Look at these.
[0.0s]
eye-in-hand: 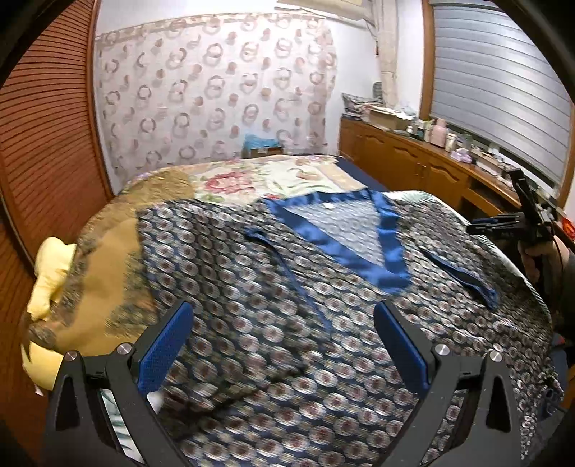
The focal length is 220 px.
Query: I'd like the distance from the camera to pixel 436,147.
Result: approximately 1284 millimetres
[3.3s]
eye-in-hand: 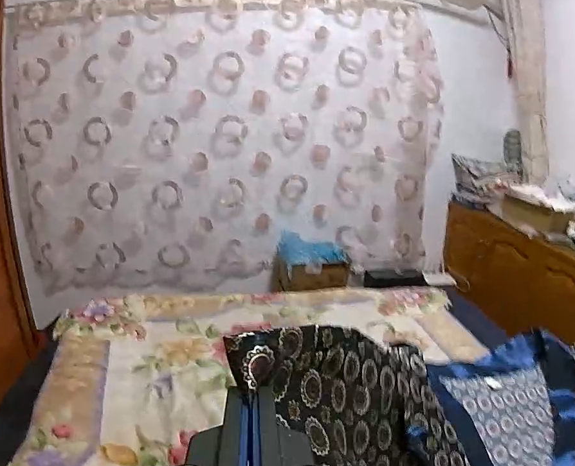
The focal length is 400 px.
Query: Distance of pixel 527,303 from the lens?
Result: approximately 1568 millimetres
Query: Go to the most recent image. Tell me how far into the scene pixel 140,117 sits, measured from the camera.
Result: approximately 1714 millimetres
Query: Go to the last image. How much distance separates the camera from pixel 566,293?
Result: approximately 1355 millimetres
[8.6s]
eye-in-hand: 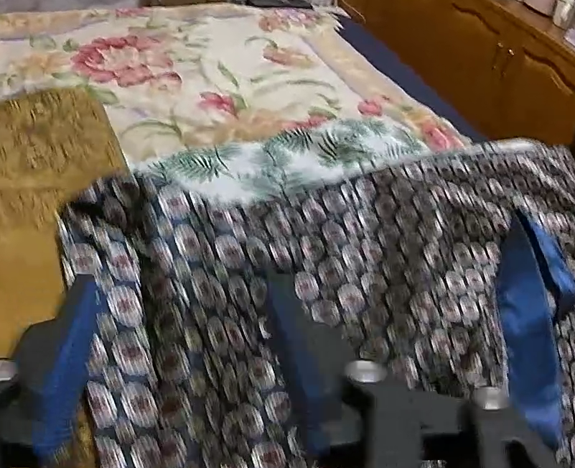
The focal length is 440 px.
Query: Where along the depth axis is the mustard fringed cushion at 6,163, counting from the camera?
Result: approximately 213 millimetres
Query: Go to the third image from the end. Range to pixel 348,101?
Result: approximately 1819 millimetres
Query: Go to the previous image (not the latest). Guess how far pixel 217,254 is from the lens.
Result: approximately 1952 millimetres
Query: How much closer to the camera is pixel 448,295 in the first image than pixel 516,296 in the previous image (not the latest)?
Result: 1428 millimetres
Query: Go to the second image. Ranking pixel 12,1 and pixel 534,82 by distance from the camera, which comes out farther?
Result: pixel 534,82
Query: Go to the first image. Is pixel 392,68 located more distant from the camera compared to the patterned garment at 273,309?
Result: yes
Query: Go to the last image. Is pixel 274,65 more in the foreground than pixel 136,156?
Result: no
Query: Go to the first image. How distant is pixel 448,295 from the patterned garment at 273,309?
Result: approximately 218 millimetres
